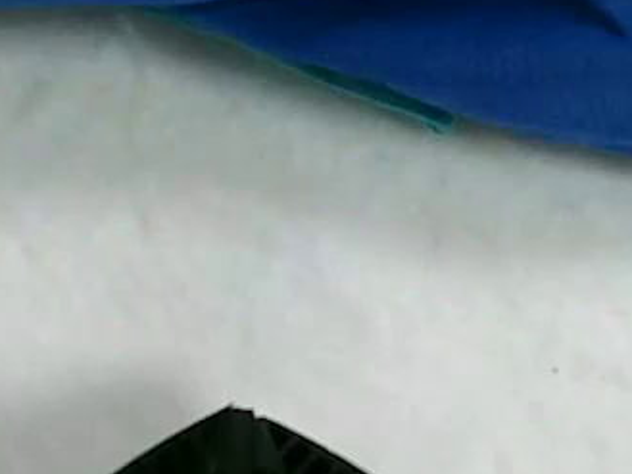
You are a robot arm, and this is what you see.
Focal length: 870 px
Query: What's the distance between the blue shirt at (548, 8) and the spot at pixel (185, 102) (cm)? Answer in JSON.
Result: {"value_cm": 6.4}
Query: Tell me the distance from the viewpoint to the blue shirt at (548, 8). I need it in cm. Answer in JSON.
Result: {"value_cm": 13.5}
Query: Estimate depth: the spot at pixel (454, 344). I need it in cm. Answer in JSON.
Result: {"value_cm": 15.0}
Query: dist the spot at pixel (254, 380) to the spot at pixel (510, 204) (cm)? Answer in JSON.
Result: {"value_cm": 5.5}
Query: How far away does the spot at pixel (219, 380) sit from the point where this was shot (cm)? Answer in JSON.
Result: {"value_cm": 14.8}
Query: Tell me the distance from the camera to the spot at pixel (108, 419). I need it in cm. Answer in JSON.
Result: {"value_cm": 14.5}
